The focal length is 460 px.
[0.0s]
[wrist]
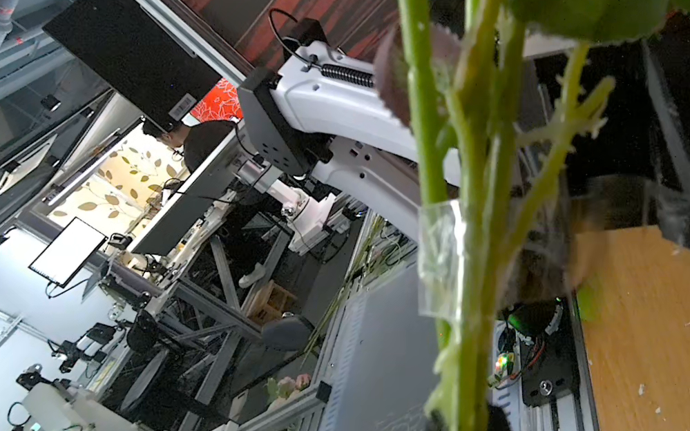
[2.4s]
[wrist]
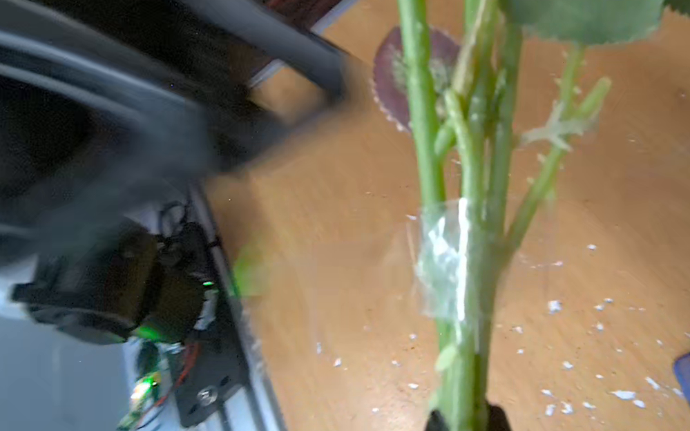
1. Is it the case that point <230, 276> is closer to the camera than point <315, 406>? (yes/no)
No
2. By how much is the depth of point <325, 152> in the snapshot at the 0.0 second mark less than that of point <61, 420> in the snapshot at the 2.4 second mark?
13 cm
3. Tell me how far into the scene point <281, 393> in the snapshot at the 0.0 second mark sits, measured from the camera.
102 cm
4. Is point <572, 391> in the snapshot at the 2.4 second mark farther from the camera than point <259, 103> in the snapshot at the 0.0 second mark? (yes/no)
No
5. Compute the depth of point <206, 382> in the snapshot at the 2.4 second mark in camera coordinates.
48 cm
